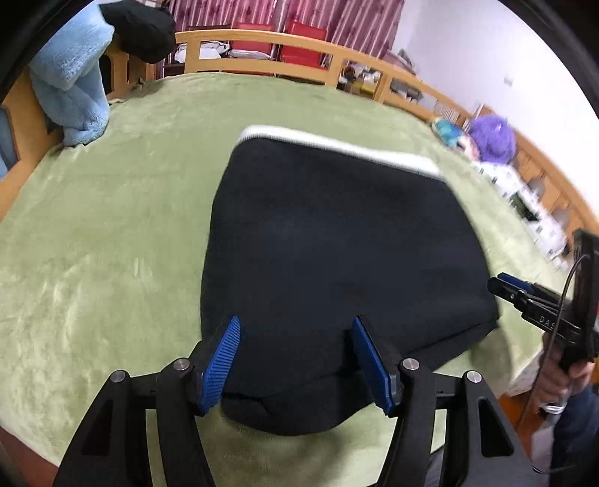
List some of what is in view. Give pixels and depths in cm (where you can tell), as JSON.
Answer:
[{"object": "black pants", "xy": [337, 232], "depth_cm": 19.4}, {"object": "green bedspread", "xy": [112, 232], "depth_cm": 19.3}, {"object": "black garment", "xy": [138, 26]}, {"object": "wooden bed rail", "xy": [261, 38]}, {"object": "light blue blanket", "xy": [71, 86]}]

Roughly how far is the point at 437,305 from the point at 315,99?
0.81 metres

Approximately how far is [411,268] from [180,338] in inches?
8.03

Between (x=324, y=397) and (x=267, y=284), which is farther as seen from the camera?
(x=267, y=284)

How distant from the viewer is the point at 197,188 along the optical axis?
0.865ft

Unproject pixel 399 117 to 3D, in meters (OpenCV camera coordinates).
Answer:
(0.497, -0.679, 0.860)

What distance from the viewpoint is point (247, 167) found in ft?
0.70

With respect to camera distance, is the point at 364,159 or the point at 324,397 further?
the point at 364,159

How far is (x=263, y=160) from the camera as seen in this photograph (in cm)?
21.8

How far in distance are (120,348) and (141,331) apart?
2.4 cm

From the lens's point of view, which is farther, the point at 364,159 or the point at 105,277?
the point at 364,159

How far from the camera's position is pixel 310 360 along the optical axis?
0.12 meters

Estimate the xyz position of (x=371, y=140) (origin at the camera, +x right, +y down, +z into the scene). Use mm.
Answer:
(203, -318, 525)

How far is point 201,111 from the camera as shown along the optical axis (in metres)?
0.45

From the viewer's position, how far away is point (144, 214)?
0.22m

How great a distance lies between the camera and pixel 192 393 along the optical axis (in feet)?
0.20

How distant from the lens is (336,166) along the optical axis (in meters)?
0.23

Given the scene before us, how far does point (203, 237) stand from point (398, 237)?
0.19 meters
